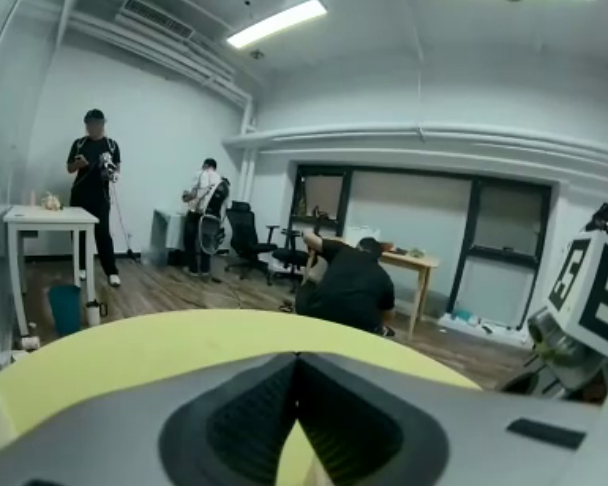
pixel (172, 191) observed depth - 3.03 m
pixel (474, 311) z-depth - 2.44 m
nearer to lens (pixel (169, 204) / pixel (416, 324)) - Pixel (416, 324)
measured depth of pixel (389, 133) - 2.22 m
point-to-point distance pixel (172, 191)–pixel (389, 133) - 2.85 m
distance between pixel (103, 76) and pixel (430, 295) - 4.56 m
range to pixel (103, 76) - 1.87 m
